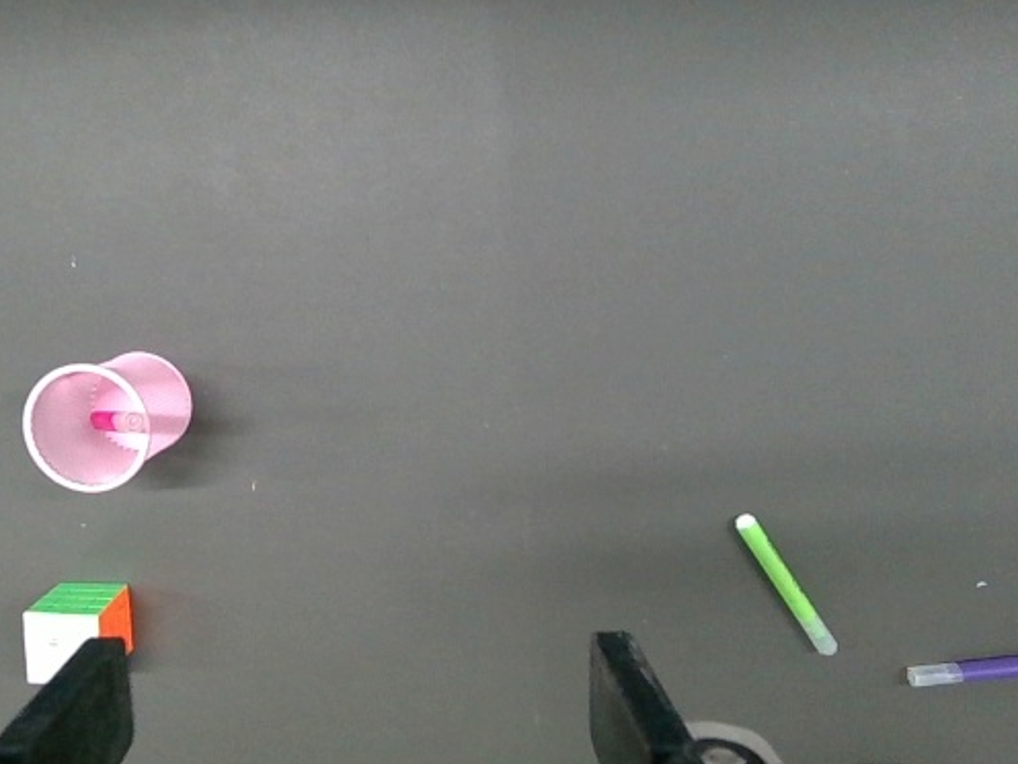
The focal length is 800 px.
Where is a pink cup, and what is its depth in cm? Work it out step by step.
Location: (81, 405)
Endpoints: (24, 440), (191, 406)
Size in the image = √((191 - 24)² + (440 - 406)²) = 170 px
Real size ≈ 12.2 cm
Depth = focal length · real size / size in the image = 800 · 12.2 / 170 = 57.4 cm
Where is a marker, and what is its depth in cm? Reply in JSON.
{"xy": [746, 524], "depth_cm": 61.0}
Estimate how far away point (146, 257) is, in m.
0.619
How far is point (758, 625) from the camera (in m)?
0.632
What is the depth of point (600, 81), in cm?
57.5
